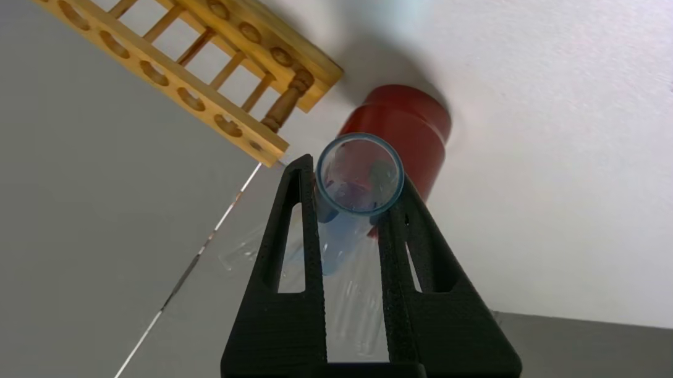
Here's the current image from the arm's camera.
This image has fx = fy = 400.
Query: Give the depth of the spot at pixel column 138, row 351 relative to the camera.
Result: 39.3 cm
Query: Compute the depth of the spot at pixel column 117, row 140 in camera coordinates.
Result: 41.9 cm
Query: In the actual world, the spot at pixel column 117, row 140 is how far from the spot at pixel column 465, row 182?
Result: 35.9 cm
